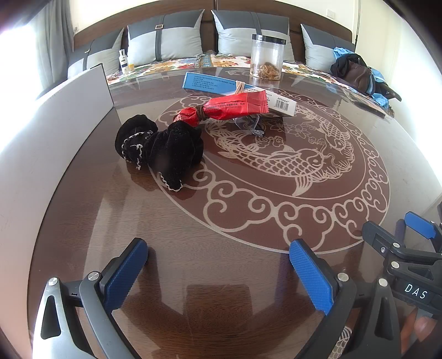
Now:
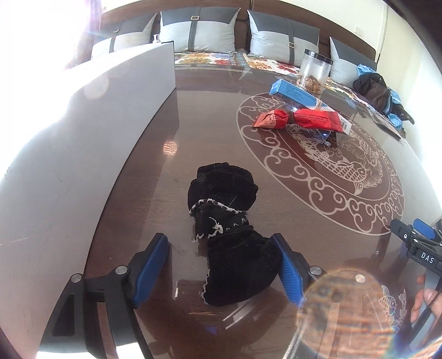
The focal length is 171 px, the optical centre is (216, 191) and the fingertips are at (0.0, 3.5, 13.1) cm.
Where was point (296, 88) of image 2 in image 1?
[208, 77]
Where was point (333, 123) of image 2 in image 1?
[253, 105]
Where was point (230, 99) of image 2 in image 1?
[157, 107]
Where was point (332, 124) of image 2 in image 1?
[252, 107]
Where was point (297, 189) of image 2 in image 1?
[190, 201]
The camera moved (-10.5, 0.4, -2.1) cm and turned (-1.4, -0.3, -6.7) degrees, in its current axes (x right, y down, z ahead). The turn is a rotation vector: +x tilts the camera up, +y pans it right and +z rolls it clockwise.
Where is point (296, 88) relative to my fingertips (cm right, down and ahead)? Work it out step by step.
In image 1: (208, 77)
Lens distortion: too large to triangulate
Depth by eye ≈ 18.4 cm
Right of the camera ≈ 11.0 cm
Down from the camera ≈ -14.2 cm
From the fingertips = (right, down, depth) − fingertips = (11.0, -14.2, 18.4) − (0.0, 3.5, 13.1) = (11.0, -17.7, 5.3) cm
Between the fingers? no
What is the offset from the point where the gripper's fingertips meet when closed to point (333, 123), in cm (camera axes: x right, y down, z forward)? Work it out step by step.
In image 1: (253, 105)
Lens distortion: too large to triangulate
Depth by eye ≈ 17.0 cm
Right of the camera ≈ 15.1 cm
Down from the camera ≈ -8.8 cm
From the fingertips = (right, down, depth) − fingertips = (15.1, -8.8, 17.0) − (0.0, 3.5, 13.1) = (15.1, -12.3, 3.9) cm
Between the fingers? no
